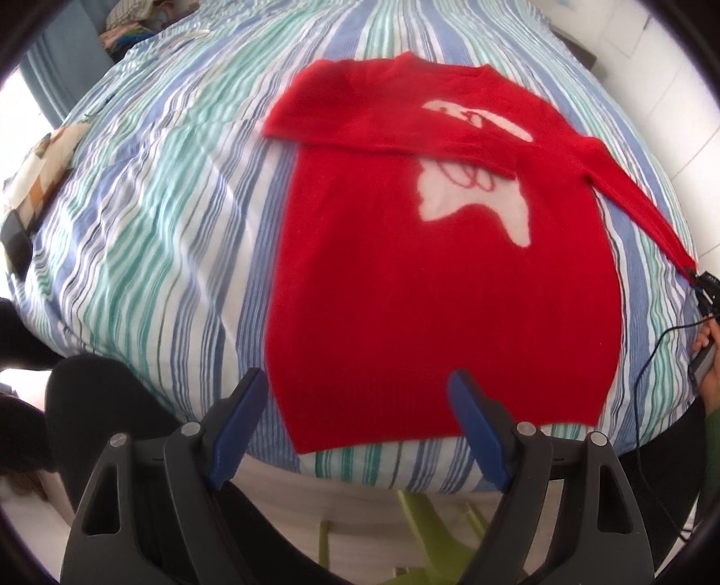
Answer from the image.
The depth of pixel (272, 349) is 18.3cm.
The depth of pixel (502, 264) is 19.5cm.
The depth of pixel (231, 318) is 18.9cm.
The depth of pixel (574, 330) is 18.2cm.
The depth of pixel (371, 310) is 19.1cm.
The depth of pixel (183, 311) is 18.9cm.
